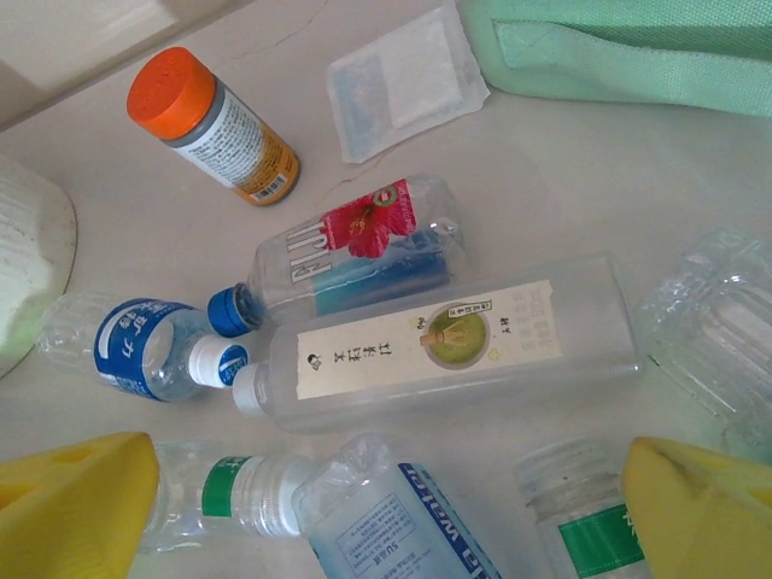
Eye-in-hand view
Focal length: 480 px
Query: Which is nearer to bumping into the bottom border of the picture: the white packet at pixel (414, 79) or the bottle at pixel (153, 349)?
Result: The bottle.
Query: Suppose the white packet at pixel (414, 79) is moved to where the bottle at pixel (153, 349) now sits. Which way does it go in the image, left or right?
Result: Left.
